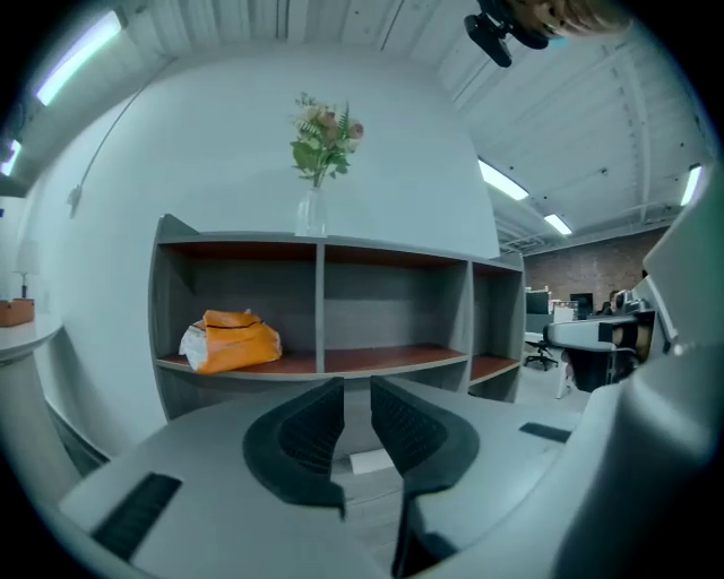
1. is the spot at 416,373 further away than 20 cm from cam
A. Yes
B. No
A. Yes
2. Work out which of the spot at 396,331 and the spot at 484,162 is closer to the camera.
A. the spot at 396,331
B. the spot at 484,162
A. the spot at 396,331
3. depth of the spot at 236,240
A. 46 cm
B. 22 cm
B. 22 cm
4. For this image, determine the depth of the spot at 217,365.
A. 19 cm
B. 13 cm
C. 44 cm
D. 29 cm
A. 19 cm
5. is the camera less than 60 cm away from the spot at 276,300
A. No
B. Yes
B. Yes
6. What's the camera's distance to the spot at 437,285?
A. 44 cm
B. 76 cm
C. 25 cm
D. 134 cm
A. 44 cm
